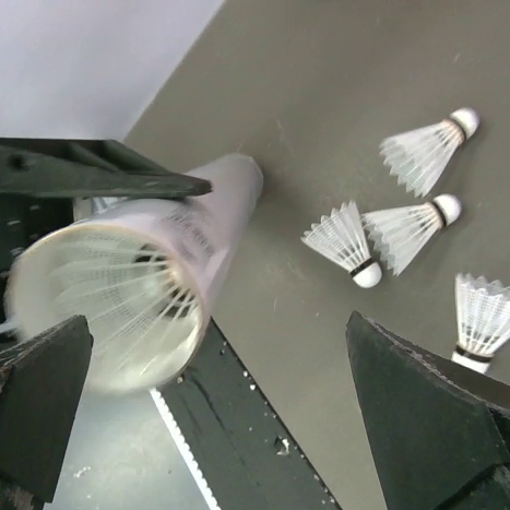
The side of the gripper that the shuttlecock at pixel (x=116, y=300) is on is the left.
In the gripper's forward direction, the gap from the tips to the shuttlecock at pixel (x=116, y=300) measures 1.2 cm.
